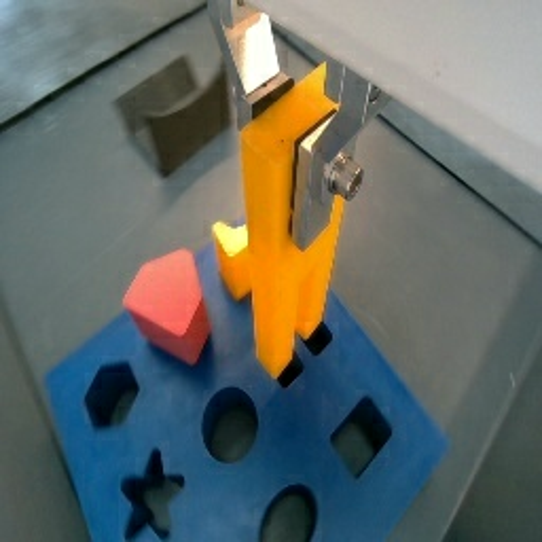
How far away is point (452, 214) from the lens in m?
0.394

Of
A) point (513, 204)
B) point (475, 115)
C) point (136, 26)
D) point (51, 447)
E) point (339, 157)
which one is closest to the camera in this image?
point (475, 115)

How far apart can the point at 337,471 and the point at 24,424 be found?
0.264 meters

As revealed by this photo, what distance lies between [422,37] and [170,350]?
237 millimetres

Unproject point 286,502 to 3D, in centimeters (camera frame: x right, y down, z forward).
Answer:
(1.8, 14.0, 26.8)

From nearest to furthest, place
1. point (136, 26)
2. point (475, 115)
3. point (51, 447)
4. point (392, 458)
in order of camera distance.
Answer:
point (475, 115)
point (392, 458)
point (51, 447)
point (136, 26)

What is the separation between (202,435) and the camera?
25.0 cm

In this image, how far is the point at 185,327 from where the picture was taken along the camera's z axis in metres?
0.230

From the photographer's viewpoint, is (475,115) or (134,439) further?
(134,439)

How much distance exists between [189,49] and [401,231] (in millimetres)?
408

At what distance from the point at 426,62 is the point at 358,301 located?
29.4cm

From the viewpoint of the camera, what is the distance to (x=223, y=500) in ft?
0.753

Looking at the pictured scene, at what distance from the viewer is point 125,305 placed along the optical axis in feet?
0.778

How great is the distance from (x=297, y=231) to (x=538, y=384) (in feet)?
0.949

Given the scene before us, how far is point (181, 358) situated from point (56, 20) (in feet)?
1.557

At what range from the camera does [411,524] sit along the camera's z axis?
0.263m

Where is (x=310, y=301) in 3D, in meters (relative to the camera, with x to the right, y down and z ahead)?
(0.029, 0.013, 0.209)

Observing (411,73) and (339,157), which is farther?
(339,157)

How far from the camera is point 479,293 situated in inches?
13.73

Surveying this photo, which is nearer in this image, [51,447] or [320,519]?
[320,519]

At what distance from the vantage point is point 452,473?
27.8 centimetres

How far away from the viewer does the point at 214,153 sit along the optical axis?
1.459 ft

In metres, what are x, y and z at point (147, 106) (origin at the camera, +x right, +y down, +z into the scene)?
(-0.163, -0.174, 0.458)
